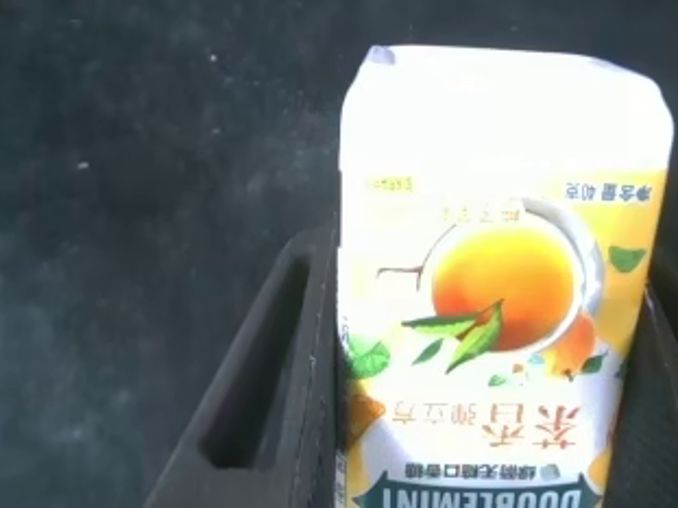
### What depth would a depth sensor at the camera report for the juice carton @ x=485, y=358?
0.093 meters

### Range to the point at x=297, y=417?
0.081 meters

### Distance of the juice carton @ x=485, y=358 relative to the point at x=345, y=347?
0.019 meters

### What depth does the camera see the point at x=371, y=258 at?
0.090 meters

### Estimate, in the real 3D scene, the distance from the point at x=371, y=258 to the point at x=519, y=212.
0.019 meters

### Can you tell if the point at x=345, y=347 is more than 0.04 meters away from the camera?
yep

